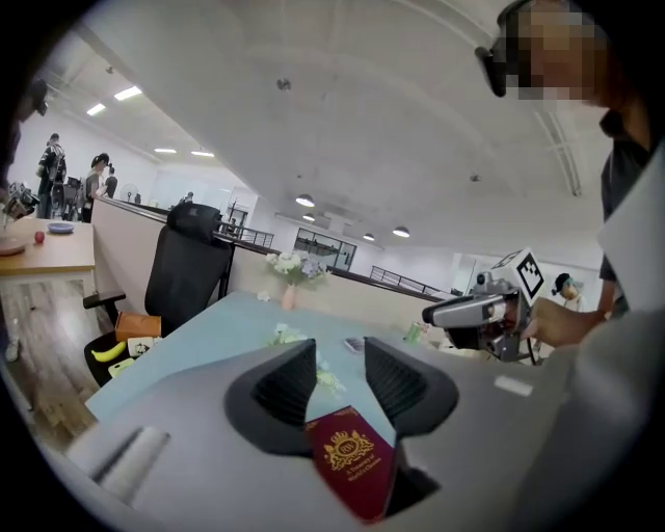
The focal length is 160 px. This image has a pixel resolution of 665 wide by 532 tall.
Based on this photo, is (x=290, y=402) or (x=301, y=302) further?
(x=301, y=302)

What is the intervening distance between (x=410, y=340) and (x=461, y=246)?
431.2 cm

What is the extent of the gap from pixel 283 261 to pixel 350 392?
56.6cm

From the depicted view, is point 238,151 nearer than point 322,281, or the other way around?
point 322,281

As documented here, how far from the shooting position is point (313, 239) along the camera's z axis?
22.062 ft

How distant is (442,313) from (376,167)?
3506mm

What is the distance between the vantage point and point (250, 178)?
344.1cm

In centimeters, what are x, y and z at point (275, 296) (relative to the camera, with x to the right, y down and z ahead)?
(-32.1, 18.3, 81.8)

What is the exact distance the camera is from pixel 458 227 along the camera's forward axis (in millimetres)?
3333

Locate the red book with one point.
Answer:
(353, 462)

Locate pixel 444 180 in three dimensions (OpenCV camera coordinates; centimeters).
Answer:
(212.9, -161.8, 245.6)

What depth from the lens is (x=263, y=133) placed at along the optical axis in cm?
233.7

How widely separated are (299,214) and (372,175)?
402.7 centimetres

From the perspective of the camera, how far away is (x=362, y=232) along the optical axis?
649.6cm

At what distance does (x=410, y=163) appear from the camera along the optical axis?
2465mm

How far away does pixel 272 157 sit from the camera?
10.276 feet

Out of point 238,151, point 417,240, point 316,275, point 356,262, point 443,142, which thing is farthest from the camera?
point 356,262

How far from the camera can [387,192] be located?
3.612 m
